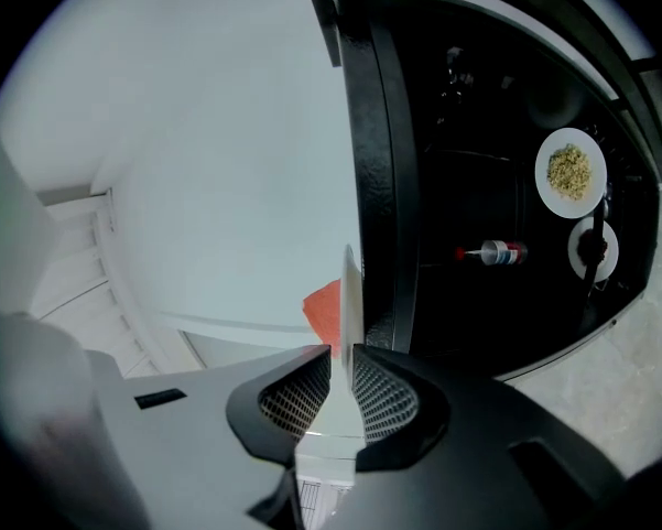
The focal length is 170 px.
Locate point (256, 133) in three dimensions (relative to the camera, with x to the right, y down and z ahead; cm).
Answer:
(-22.1, -37.8, 38.9)

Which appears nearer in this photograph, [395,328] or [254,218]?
[395,328]

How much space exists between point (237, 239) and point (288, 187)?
25.1 centimetres

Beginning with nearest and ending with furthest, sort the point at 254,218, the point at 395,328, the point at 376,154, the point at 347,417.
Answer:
the point at 376,154, the point at 395,328, the point at 254,218, the point at 347,417

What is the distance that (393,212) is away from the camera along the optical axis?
0.08 meters

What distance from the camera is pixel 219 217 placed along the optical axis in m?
0.51

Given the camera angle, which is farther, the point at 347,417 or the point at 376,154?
the point at 347,417

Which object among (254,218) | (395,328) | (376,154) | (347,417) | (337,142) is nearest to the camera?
(376,154)

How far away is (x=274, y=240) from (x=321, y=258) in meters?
0.15

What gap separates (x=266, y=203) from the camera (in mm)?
463

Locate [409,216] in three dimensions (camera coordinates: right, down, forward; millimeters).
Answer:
(41, -26, 81)

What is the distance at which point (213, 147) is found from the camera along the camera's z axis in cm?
41.8

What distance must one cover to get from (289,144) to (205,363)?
5.900 feet

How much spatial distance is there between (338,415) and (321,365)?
4.819 feet

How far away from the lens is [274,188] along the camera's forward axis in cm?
44.3

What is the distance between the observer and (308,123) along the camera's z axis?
1.193ft

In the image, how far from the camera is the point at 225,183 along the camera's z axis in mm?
458

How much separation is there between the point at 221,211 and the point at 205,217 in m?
0.09

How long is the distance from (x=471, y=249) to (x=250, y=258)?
646mm

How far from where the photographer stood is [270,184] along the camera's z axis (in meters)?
0.44

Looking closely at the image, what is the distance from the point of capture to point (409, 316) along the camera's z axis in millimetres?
98

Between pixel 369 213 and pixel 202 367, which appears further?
pixel 202 367

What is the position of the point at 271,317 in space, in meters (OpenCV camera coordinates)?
(-0.234, 0.207, 0.624)
